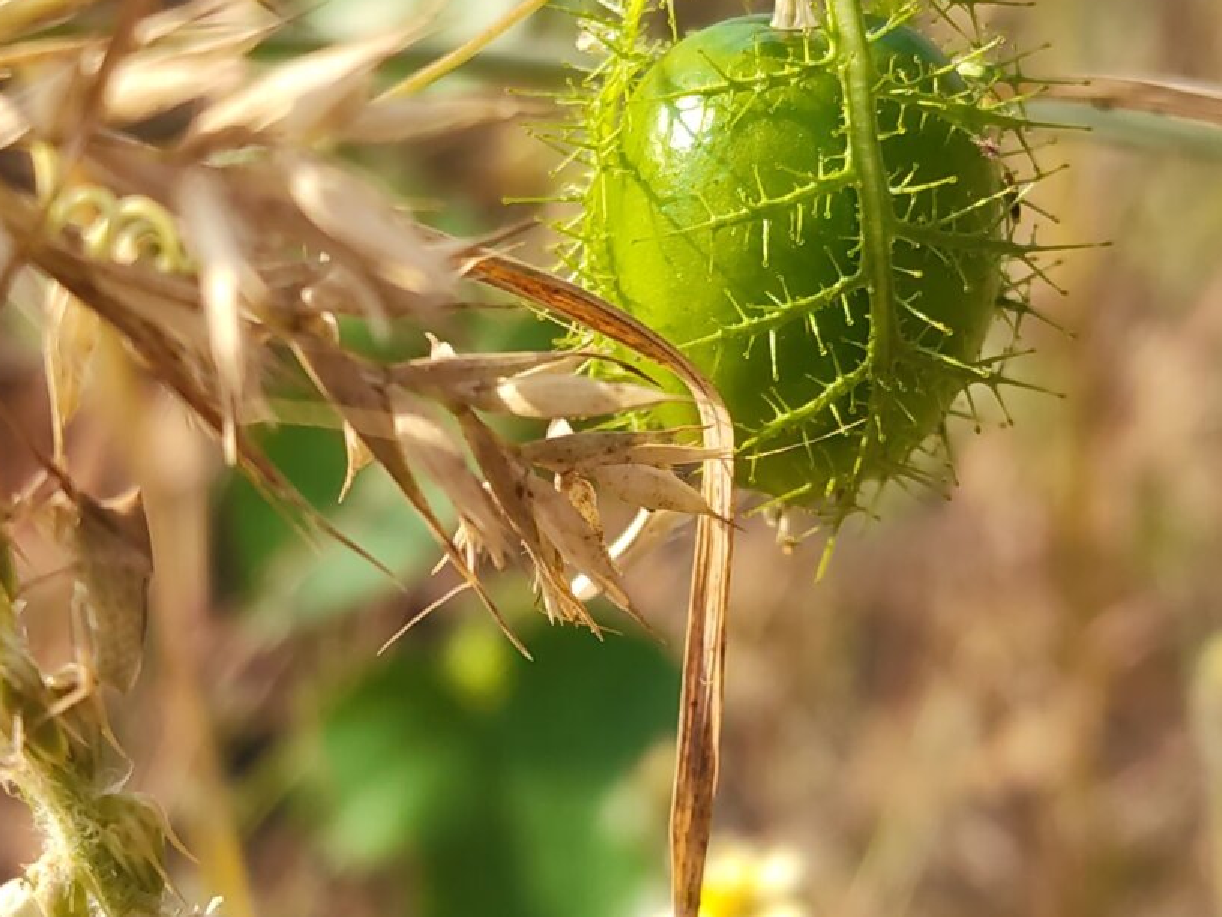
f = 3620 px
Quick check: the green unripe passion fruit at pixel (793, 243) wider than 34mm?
no
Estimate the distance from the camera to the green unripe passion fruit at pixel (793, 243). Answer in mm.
The camera is 173mm from the green unripe passion fruit at pixel (793, 243).
